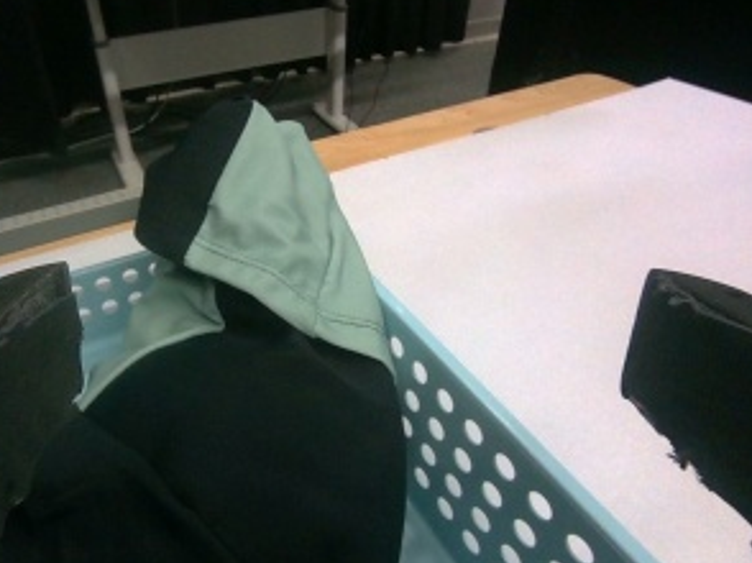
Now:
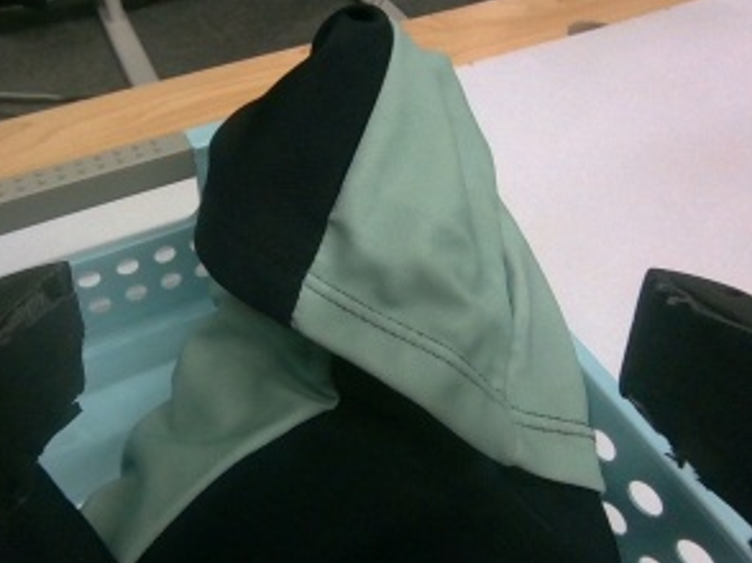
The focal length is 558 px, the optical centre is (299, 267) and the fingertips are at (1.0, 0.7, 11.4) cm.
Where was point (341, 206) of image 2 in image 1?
[214, 196]
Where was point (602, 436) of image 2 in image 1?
[397, 343]
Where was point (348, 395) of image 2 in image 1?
[227, 317]
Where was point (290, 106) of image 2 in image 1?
[186, 146]
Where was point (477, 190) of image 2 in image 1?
[308, 193]
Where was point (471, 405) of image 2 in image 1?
[285, 297]
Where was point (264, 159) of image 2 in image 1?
[172, 175]
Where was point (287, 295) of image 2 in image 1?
[182, 248]
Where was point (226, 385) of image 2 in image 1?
[154, 324]
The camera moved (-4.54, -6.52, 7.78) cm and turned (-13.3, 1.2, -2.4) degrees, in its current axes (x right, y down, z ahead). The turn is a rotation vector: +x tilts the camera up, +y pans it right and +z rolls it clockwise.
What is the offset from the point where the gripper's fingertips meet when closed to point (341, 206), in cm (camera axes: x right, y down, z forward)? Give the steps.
In image 1: (214, 196)
Lens distortion: small
With the camera's turn undone = (214, 196) rotated by (13.3, -1.2, 2.4) degrees = (203, 53)
Shift in y = 53 − 206 = -153 px
Pixels from centre = 53 − 267 = -214 px
Depth = (focal length × move down − pixels from centre × move ahead) / shift = (558 × (-6.52) − (-214) × 7.78) / (-153) = (-3638.16 − (-1664.92)) / (-153) = -1973.24 / (-153) = 12.9 cm
Right of the camera = (x − centre x) × depth / focal length = (341 − 299) × 12.9 / 558 = 1.0 cm
Down from the camera = (y − centre y) × depth / focal length = (206 − 267) × 12.9 / 558 = -1.4 cm
Offset = (right, down, depth) − fingertips = (1.0, -1.4, 12.9) − (1.0, 0.7, 11.4) = (0.0, -2.1, 1.5) cm
Would closing now pinch that exact spot? no
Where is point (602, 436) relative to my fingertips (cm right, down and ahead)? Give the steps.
In image 1: (397, 343)
Lens distortion: small
With the camera's turn undone = (397, 343) rotated by (13.3, -1.2, 2.4) degrees = (384, 217)
Shift in y = 217 − 436 = -219 px
Pixels from centre = 217 − 267 = -50 px
Depth = (focal length × move down − pixels from centre × move ahead) / shift = (558 × (-6.52) − (-50) × 7.78) / (-219) = (-3638.16 − (-389)) / (-219) = -3249.16 / (-219) = 14.8 cm
Right of the camera = (x − centre x) × depth / focal length = (602 − 299) × 14.8 / 558 = 8.0 cm
Down from the camera = (y − centre y) × depth / focal length = (436 − 267) × 14.8 / 558 = 4.5 cm
Offset = (right, down, depth) − fingertips = (8.0, 4.5, 14.8) − (1.0, 0.7, 11.4) = (7.0, 3.8, 3.4) cm
Would closing now pinch that exact spot? no
